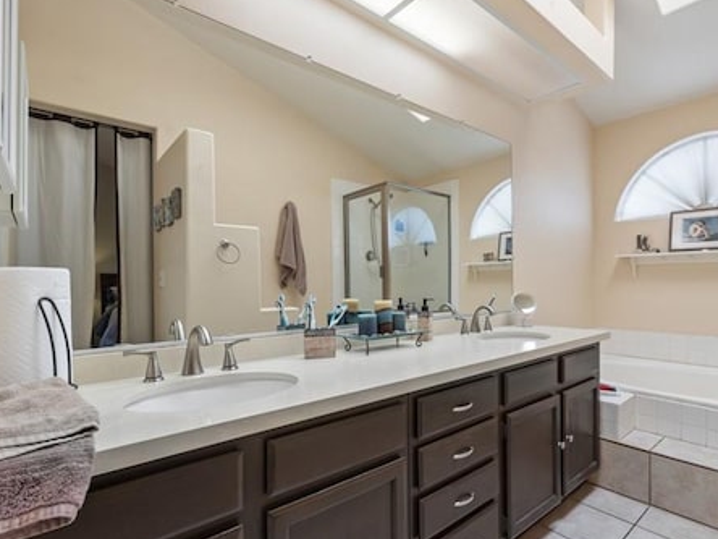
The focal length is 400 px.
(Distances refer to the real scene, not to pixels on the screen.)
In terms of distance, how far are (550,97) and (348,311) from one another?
1.90m

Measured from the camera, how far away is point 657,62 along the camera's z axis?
8.28 feet

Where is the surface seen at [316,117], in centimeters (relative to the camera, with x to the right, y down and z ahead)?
(-16, -64, 176)

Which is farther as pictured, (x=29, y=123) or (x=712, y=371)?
(x=712, y=371)

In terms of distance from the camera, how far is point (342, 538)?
1.02 meters

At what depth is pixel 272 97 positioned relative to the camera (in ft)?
5.44

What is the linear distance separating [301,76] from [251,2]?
292 millimetres

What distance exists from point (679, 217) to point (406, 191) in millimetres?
2290

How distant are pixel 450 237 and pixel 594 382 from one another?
111cm

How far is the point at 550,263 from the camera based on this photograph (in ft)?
9.15

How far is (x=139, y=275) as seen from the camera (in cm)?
137

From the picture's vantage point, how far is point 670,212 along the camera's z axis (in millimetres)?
2801

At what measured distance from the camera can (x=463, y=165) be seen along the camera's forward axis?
2.30m

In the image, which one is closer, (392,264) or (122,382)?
(122,382)

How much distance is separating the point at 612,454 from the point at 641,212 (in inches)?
79.6

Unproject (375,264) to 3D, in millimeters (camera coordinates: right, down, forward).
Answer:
(97, -19, 1894)

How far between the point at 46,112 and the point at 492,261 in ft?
7.00

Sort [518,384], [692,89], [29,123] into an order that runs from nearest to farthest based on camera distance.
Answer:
[29,123], [518,384], [692,89]

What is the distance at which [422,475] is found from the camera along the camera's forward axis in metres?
1.19

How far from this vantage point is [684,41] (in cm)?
232

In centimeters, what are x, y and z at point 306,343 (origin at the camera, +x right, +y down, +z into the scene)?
(-19, 29, 156)

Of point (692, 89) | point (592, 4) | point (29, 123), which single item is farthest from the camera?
point (692, 89)

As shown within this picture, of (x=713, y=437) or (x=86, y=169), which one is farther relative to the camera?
(x=713, y=437)
